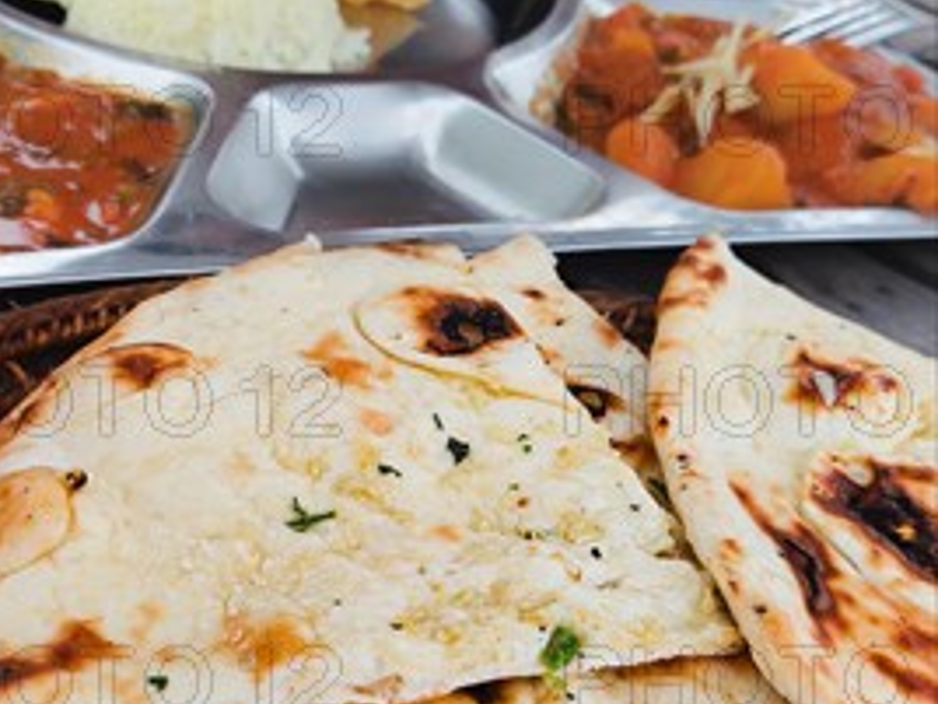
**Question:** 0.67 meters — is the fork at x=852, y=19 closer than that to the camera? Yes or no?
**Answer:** No

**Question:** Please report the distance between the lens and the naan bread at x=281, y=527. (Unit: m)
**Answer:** 0.573 meters

